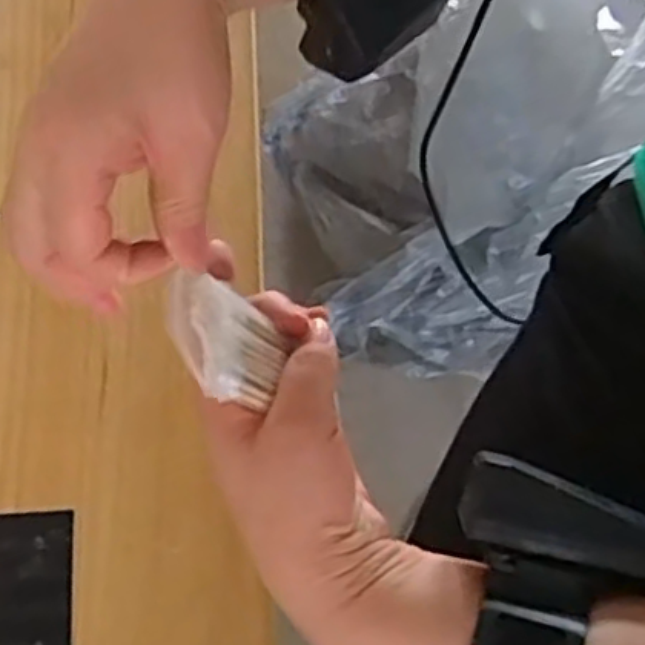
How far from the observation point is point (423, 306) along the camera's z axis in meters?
0.982

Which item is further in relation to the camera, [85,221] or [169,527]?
[169,527]

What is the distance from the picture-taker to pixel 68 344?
490 millimetres

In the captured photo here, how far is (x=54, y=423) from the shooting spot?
1.551 ft

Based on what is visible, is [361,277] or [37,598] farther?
[361,277]

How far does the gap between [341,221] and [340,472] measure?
0.715m

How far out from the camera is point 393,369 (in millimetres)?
1047

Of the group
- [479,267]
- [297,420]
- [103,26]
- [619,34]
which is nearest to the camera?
[103,26]

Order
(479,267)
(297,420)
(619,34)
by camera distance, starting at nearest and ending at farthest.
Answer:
(297,420), (479,267), (619,34)

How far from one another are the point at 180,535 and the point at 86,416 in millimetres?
81

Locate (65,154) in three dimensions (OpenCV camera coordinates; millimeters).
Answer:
(-87, -57, 305)

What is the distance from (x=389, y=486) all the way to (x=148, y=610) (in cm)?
59.7

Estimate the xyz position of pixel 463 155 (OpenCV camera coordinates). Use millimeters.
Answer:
(141, -170, 965)

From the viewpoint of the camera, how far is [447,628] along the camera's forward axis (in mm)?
325

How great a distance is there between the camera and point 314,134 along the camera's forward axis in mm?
1103

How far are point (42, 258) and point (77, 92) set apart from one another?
66 mm

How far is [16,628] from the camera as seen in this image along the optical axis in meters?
0.423

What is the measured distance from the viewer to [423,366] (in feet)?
3.428

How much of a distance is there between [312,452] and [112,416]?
17.4 cm

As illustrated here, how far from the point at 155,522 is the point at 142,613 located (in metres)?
0.045

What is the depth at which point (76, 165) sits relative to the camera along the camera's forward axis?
1.012 ft

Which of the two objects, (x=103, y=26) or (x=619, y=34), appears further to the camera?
(x=619, y=34)

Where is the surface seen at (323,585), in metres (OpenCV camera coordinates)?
(0.000, 0.097, 0.336)
